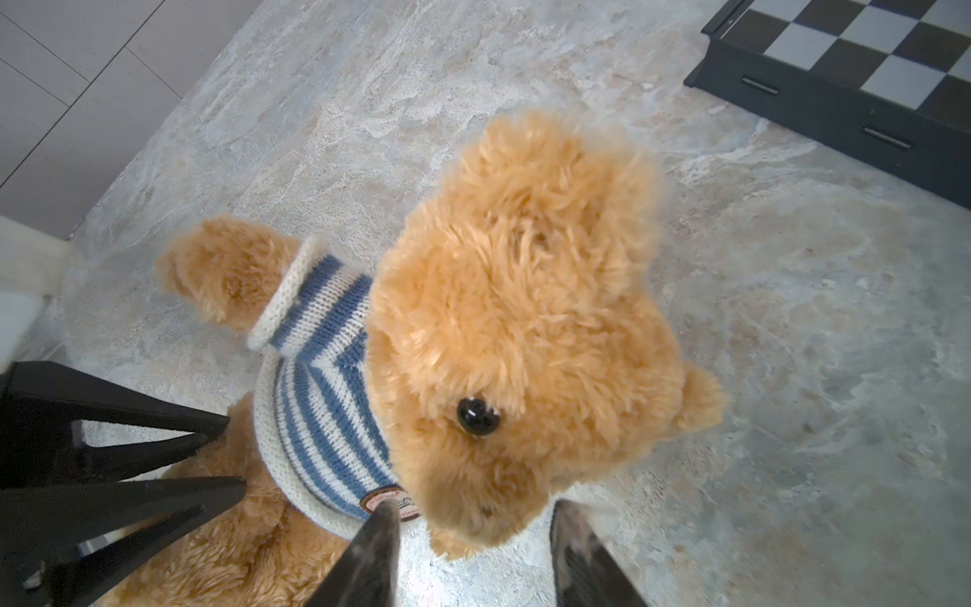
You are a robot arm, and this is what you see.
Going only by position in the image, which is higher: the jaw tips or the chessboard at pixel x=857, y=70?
the chessboard at pixel x=857, y=70
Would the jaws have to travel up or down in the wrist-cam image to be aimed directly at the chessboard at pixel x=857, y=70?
up
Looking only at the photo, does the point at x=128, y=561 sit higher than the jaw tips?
no
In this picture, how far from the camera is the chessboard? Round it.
8 in
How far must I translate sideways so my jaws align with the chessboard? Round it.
9 in to the right
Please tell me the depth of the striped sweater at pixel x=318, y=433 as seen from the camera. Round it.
6 in
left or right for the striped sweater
left
